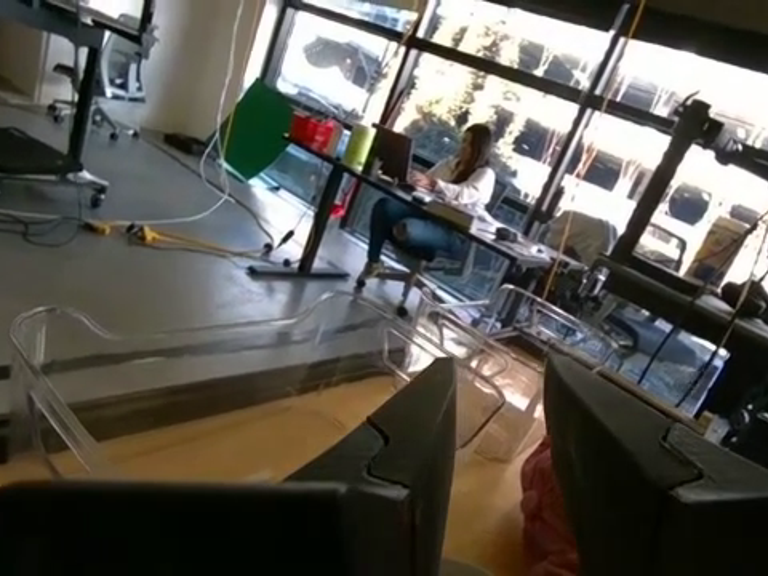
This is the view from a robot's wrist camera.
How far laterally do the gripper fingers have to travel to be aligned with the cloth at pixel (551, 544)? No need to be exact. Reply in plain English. 7 centimeters right, more or less.
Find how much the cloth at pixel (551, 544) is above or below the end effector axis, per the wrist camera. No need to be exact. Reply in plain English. Shift 24 centimeters down to line up.
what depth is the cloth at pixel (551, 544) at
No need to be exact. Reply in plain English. Estimated at 37 centimeters.
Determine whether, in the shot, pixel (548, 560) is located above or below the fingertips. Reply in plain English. Pixel (548, 560) appears below the fingertips in the shot.
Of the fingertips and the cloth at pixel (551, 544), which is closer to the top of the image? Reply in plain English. The fingertips are closer to the top edge than the cloth at pixel (551, 544).
